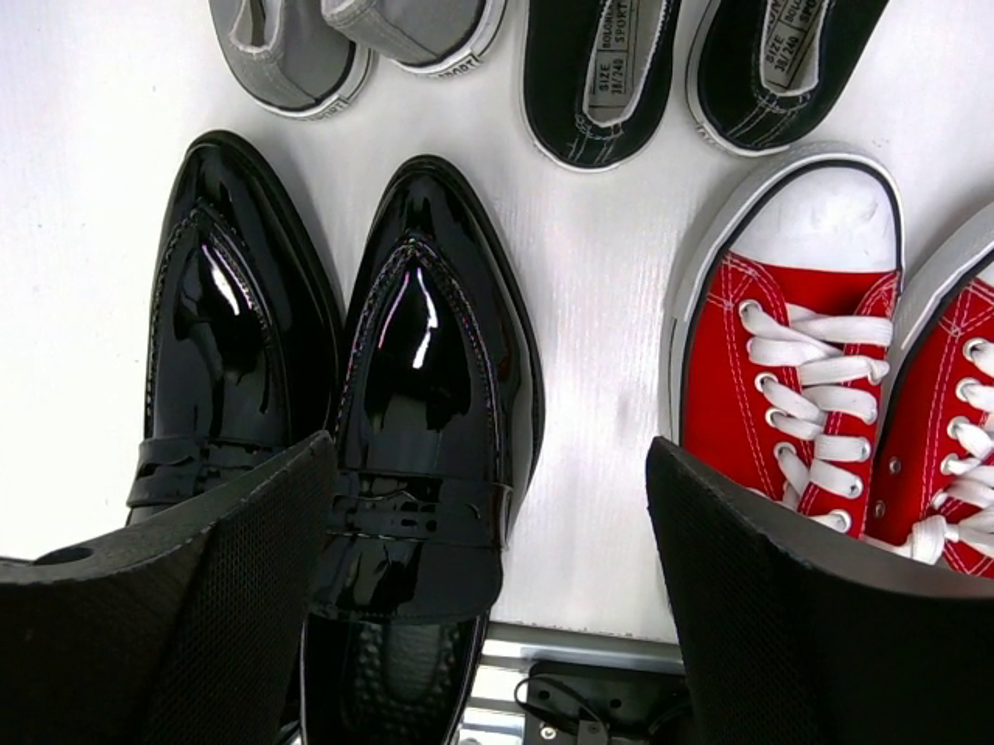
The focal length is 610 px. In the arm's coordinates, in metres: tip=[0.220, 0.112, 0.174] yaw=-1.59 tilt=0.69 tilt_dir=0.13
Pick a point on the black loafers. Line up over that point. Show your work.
Black loafers: at (420, 357)
Going straight down, the gripper lands at: (529, 354)
Error right in the image ~ -0.044 m
Error up in the image ~ 0.003 m
Image right, in the arm's axes = (cos(yaw), sin(yaw)) = (cos(-1.59), sin(-1.59)) = (-0.019, -1.000)
Image up, in the arm's axes = (-sin(yaw), cos(yaw)) = (1.000, -0.019)
Move = error right * image right + error up * image up = -0.044 * (-0.019, -1.000) + 0.003 * (1.000, -0.019) = (0.004, 0.044) m
Target = tip + move = (0.220, 0.112) + (0.004, 0.044) = (0.224, 0.156) m
Length of the move = sqrt(0.004**2 + 0.044**2) = 0.044 m
Lined up before moving (within 0.02 m)? 0.044 >= 0.02, so no
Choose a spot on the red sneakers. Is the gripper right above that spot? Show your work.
Red sneakers: at (792, 373)
Going straight down, the gripper lands at: (529, 354)
Error right in the image ~ 0.111 m
Error up in the image ~ -0.001 m
Image right, in the arm's axes = (cos(yaw), sin(yaw)) = (cos(-1.59), sin(-1.59)) = (-0.019, -1.000)
Image up, in the arm's axes = (-sin(yaw), cos(yaw)) = (1.000, -0.019)
Move = error right * image right + error up * image up = 0.111 * (-0.019, -1.000) + (-0.001) * (1.000, -0.019) = (-0.003, -0.111) m
Target = tip + move = (0.220, 0.112) + (-0.003, -0.111) = (0.217, 0.001) m
Length of the move = sqrt((-0.003)**2 + (-0.111)**2) = 0.111 m
Lined up (within 0.02 m)? 0.111 >= 0.02, so no
